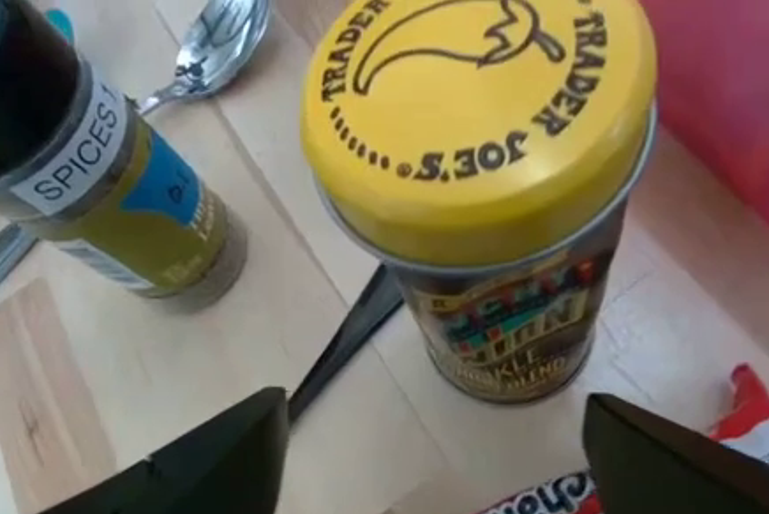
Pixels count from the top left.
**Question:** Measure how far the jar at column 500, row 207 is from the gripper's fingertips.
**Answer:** 5.3 cm away.

